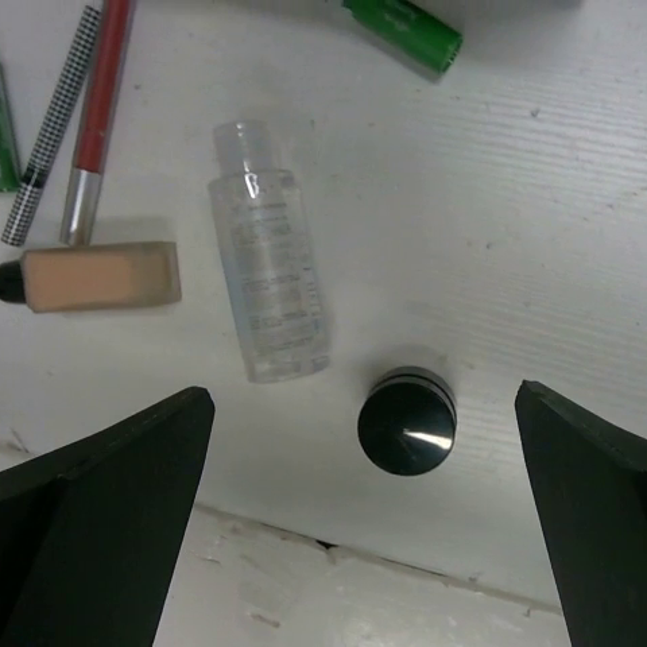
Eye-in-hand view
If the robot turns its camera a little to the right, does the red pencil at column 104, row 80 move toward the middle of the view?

no

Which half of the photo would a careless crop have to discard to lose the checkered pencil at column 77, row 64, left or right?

left

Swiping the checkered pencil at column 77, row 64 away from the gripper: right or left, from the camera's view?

left

